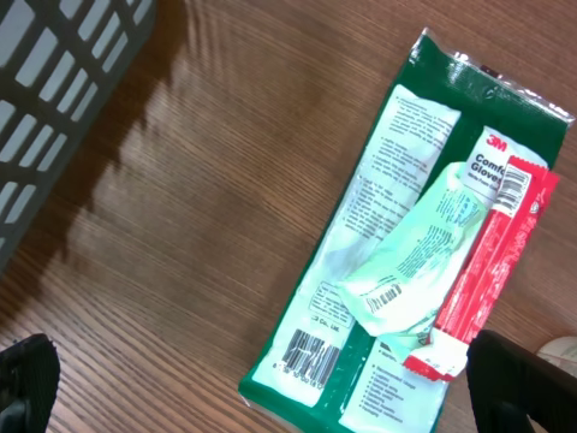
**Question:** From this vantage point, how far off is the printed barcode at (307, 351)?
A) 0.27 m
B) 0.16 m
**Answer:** A

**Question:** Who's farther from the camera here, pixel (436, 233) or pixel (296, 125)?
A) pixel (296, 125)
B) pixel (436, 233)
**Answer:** A

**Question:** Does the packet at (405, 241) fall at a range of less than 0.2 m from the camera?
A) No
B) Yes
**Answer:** A

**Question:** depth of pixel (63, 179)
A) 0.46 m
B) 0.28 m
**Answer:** B

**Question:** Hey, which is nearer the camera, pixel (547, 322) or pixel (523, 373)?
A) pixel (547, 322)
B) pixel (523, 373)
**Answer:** B

